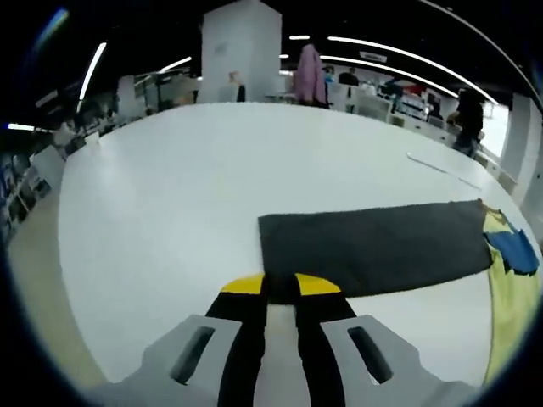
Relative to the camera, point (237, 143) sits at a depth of 38.6 cm.
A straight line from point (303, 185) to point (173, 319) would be 21.9 cm long.
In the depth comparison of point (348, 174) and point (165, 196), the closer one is point (165, 196).
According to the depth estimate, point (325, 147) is 37.9 cm from the camera.
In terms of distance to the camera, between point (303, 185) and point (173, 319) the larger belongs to point (303, 185).
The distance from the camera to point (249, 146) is 36.9 cm.
